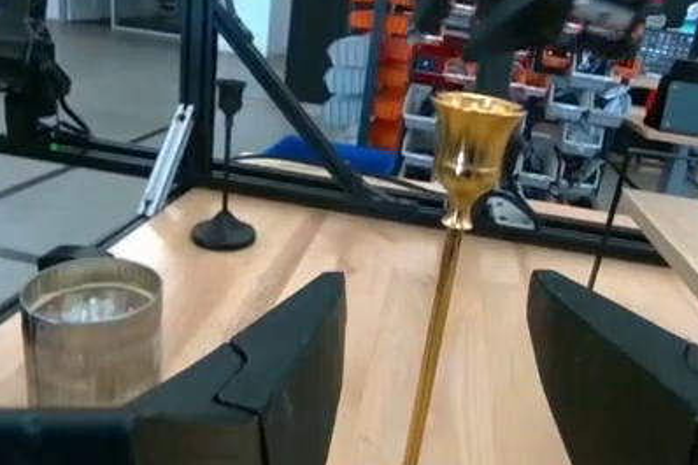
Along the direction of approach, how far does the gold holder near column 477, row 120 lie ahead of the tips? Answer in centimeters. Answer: 9.0 cm
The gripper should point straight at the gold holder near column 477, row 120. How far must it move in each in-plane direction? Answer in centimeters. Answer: Right 2.1 cm, then up 1.3 cm
